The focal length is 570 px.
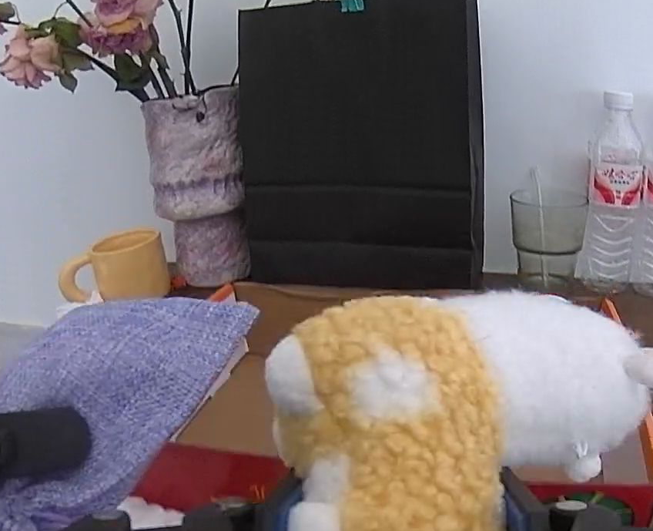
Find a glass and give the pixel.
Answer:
[547,239]

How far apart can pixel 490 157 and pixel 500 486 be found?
58.1 centimetres

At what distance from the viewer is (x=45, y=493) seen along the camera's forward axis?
0.599 ft

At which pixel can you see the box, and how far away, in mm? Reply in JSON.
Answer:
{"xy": [651, 458], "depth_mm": 235}

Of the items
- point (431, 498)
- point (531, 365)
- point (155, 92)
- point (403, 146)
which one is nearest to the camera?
point (431, 498)

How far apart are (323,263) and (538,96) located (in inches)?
12.12

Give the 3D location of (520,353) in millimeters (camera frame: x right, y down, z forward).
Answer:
(47, 21, 134)

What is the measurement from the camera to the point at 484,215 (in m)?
0.671

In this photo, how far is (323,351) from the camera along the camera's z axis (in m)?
0.130

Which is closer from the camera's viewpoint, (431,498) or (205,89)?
(431,498)

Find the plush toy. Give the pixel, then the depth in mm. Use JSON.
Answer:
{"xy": [432, 404], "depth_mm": 118}

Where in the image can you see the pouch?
[124, 381]

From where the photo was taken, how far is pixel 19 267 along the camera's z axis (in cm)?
102.4

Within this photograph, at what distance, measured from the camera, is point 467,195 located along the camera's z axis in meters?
0.551

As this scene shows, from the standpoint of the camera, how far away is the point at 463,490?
0.348 feet

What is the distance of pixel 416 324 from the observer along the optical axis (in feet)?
0.439

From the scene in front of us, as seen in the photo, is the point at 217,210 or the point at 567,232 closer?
the point at 567,232

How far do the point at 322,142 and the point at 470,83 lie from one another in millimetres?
166

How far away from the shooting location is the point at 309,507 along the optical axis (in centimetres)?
10.5

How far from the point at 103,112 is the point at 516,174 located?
1.996 feet

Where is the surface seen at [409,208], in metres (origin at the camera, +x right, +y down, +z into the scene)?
(0.083, -0.059, 0.582)
